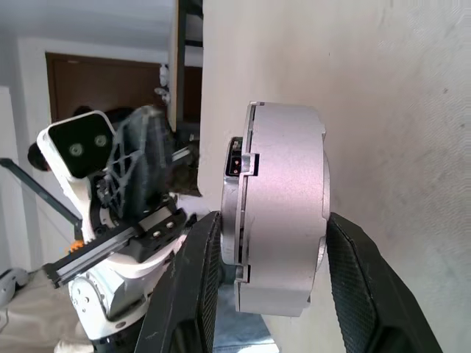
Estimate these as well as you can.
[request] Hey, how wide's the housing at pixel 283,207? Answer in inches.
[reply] around 1.3 inches
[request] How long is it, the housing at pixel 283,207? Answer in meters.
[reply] around 0.076 meters
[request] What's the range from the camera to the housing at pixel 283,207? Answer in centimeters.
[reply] around 8.5 centimeters
